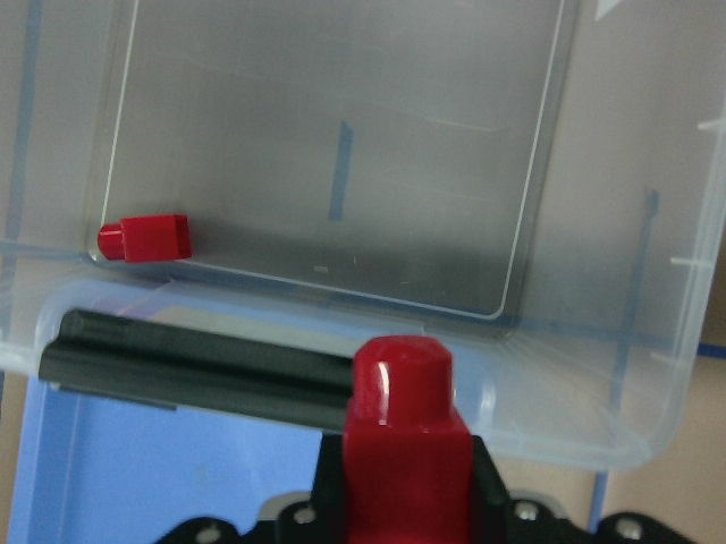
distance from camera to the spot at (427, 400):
0.142 m
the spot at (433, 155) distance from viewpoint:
0.396 m
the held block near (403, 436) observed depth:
0.136 m
